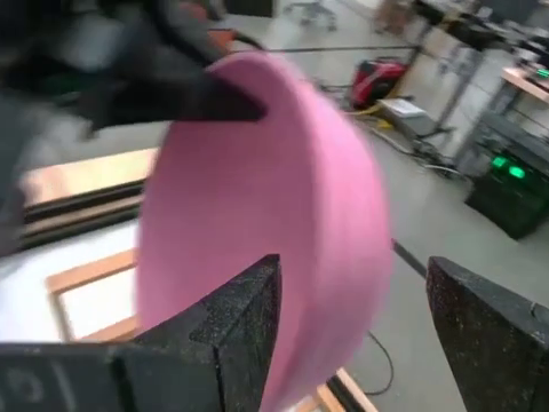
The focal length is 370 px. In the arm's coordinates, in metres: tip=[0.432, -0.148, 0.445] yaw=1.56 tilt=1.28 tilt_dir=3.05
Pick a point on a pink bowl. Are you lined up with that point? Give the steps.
Pink bowl: pixel (260, 218)
Spot straight below the gripper: below the picture
Gap right in the picture ≈ -0.031 m
Gap up in the picture ≈ 0.091 m
Picture right, in the arm's axes = (cos(yaw), sin(yaw)) = (cos(1.56), sin(1.56)) = (0.011, 1.000)
Picture up, in the arm's axes = (-sin(yaw), cos(yaw)) = (-1.000, 0.011)
Move = gap right · picture right + gap up · picture up = -0.031 · (0.011, 1.000) + 0.091 · (-1.000, 0.011) = (-0.091, -0.030) m
Target = tip + move = (0.432, -0.148) + (-0.091, -0.030) = (0.341, -0.178) m
Length of the move = √((-0.091)² + (-0.030)²) = 0.096 m
Lined up (within 0.02 m)? 0.096 ≥ 0.02, so no
